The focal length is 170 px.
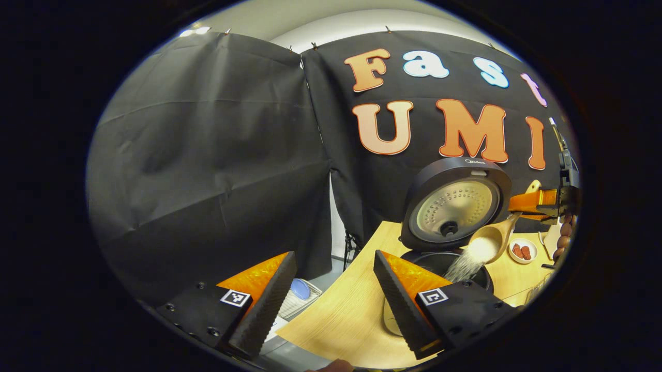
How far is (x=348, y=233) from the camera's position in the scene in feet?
3.791

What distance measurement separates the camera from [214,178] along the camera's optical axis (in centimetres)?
42.9

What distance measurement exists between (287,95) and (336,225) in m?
1.002

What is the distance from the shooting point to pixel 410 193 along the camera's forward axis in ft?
0.868

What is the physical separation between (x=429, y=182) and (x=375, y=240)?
1.725ft

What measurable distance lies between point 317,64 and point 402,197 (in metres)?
1.096

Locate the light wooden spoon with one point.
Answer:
[491, 240]

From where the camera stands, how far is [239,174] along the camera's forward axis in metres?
0.513

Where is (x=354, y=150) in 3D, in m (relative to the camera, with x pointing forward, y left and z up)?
(0.922, -0.139, 0.256)

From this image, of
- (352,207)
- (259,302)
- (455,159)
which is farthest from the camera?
(352,207)

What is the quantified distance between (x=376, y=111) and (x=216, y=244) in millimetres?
949

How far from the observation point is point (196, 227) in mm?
360

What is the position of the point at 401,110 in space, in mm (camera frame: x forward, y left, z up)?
(655, -337, 424)

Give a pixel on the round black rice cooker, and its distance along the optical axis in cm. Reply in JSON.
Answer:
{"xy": [454, 212], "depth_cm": 26.3}

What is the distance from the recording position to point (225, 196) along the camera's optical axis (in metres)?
0.461

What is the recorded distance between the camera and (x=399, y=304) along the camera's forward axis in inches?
2.83

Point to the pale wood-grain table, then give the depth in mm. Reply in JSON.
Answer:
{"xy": [351, 309], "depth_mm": 339}

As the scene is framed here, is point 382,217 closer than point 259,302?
No

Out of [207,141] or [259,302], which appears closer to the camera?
[259,302]

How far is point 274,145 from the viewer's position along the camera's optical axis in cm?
66.1
